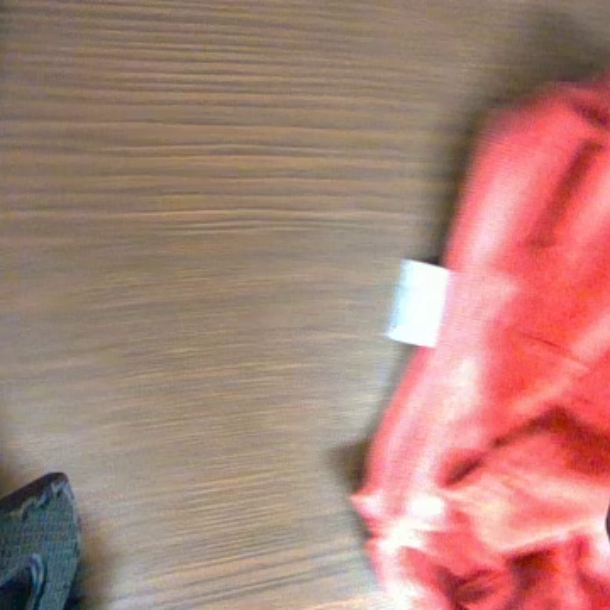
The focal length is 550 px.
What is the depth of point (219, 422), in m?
0.22
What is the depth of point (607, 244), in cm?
22.6
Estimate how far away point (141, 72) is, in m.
0.18
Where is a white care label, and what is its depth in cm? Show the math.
Position in the image: (422, 278)
Edges: (410, 342), (427, 264)
Size in the image = sqrt((427 - 410)**2 + (342 - 264)**2) = 80 px
Real size ~ 3.3 cm
Distance from the camera = focal length * real size / size in the image = 550 * 3.3 / 80 = 22.7 cm
